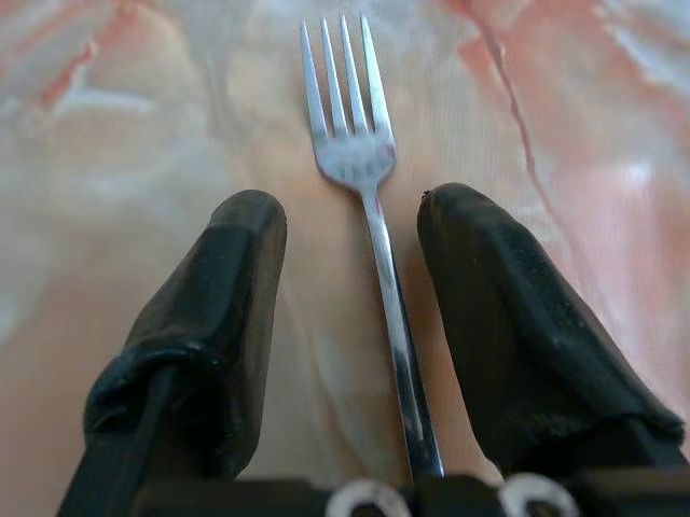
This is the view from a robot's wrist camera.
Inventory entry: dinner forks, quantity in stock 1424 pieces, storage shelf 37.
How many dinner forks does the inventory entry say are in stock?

The entry says 1424 pieces are in stock.

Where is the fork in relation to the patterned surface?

On top of the surface

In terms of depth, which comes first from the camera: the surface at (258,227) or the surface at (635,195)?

the surface at (258,227)

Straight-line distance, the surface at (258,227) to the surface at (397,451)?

approximately 5.3 cm

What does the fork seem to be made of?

Shiny metal

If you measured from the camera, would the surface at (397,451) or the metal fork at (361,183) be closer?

the surface at (397,451)

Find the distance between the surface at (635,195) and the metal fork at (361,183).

approximately 7.2 cm

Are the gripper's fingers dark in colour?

Yes, the gripper's fingers are dark.

